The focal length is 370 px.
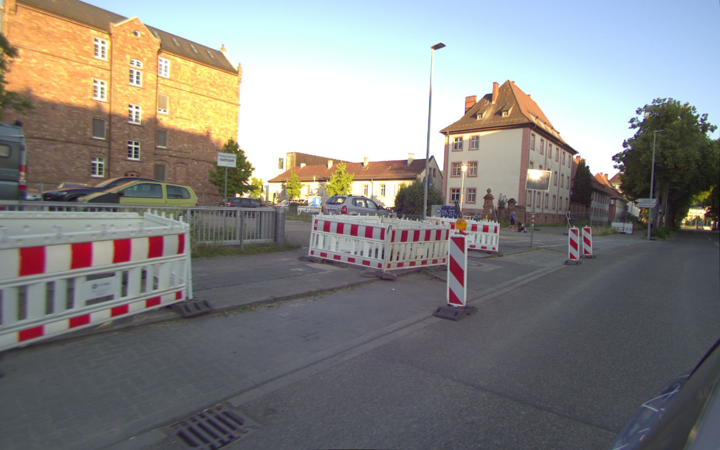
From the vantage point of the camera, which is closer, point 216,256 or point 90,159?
point 216,256

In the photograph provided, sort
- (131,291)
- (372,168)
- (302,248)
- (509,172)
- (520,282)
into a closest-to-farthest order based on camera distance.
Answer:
1. (131,291)
2. (520,282)
3. (302,248)
4. (509,172)
5. (372,168)

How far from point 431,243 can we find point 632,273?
6.25 meters

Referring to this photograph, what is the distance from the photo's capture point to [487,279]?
842 cm

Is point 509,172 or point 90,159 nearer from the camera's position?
point 90,159

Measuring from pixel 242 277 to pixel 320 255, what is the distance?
2.41 metres

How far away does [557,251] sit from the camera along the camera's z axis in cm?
1589

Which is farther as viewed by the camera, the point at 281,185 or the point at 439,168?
the point at 281,185

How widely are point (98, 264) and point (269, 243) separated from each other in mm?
6525

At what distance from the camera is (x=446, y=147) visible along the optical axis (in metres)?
50.0

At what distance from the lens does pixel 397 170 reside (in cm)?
5713

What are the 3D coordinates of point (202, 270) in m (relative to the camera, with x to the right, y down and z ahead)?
(-3.00, 0.94, 7.29)

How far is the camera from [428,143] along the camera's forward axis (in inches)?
635

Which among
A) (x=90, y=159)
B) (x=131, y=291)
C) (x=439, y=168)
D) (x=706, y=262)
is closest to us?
(x=131, y=291)

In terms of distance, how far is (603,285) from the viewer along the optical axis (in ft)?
27.8

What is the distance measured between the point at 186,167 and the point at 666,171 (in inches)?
1963

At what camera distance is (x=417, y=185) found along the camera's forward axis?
67.3ft

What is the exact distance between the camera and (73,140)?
36.6 meters

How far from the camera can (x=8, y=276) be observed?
125 inches

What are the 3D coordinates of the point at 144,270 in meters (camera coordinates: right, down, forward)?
(-3.66, 0.84, 6.47)

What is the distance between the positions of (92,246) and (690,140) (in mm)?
44812

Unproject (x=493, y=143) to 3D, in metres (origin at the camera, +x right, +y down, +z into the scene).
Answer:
(17.03, -9.11, 45.72)

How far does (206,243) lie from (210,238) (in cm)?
43
